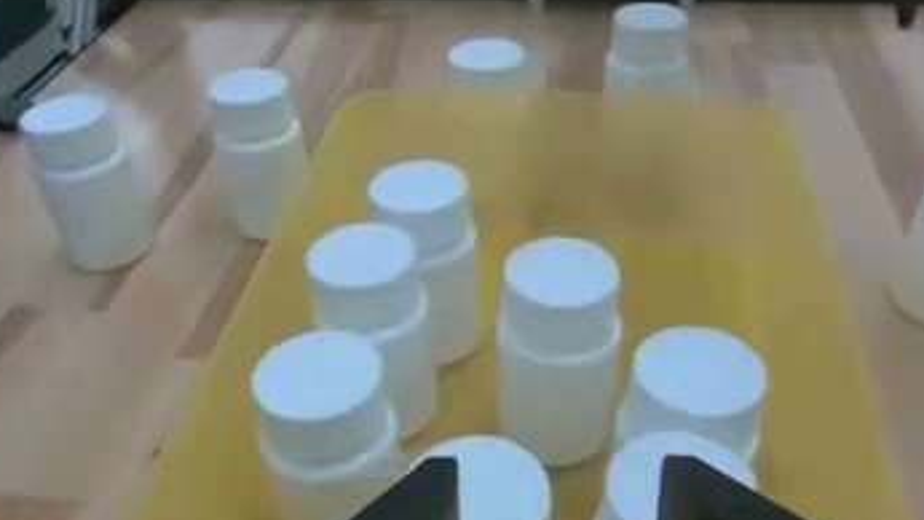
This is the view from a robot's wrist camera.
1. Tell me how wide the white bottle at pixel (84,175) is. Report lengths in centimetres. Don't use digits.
Four centimetres.
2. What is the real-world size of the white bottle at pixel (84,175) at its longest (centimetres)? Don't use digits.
Eight centimetres.
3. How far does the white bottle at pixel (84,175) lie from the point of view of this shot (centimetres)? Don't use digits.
Thirty-seven centimetres.
